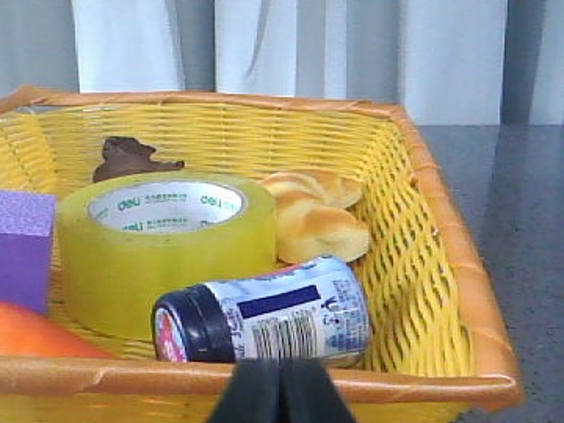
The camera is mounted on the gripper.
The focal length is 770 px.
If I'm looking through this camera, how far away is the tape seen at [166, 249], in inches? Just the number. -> 13.4
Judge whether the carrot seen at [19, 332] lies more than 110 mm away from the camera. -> Yes.
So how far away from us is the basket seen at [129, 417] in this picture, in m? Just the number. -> 0.218
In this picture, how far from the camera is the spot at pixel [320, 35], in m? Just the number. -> 0.735
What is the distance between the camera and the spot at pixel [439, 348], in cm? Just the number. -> 26.3
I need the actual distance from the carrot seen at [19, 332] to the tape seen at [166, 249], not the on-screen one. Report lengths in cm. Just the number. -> 8.2
